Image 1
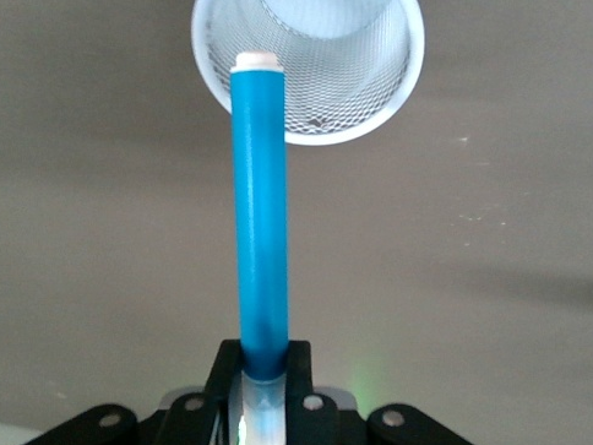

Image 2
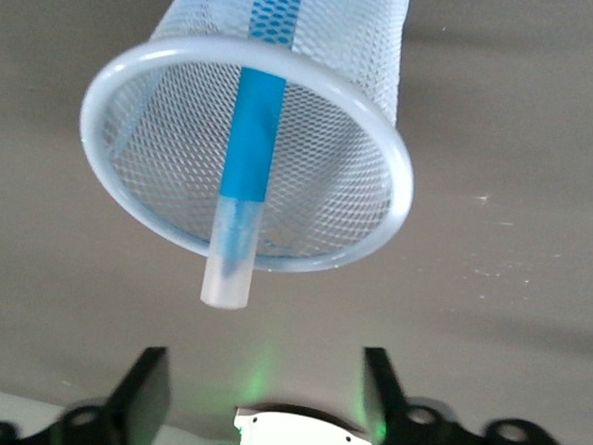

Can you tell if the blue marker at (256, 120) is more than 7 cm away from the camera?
Yes.
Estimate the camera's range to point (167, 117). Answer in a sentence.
It's roughly 16.1 cm from the lens.
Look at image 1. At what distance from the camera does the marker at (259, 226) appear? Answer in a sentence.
I'd say 13.5 cm.
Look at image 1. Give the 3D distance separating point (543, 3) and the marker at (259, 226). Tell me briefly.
Approximately 22.0 cm.
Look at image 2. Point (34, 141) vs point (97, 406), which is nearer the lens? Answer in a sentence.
The nearer one is point (97, 406).
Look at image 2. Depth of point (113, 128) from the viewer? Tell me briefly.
Roughly 12.9 cm from the viewpoint.
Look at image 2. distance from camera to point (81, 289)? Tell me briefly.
About 45.3 cm from the camera.
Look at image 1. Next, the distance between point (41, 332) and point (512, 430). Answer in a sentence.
That's roughly 61.1 cm.
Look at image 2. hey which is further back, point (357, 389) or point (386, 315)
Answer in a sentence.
That would be point (357, 389).
